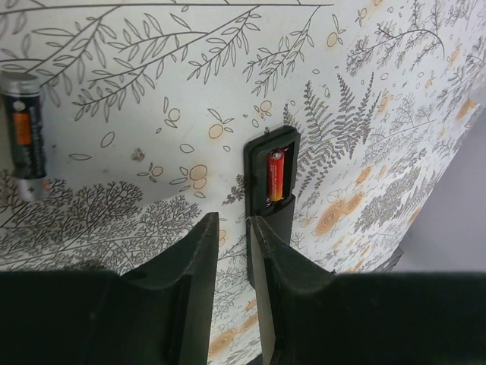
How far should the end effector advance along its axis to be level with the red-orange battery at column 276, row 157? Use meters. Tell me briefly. 0.04 m more.
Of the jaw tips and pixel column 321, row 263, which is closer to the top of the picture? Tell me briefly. The jaw tips are closer to the top edge than pixel column 321, row 263.
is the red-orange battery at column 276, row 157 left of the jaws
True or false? False
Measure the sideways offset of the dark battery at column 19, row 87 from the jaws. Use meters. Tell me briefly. Something like 0.06 m to the left.
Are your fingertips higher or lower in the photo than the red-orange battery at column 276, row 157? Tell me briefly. The fingertips are lower in the photo.
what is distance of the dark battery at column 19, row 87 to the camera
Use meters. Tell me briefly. Looks like 0.09 m.
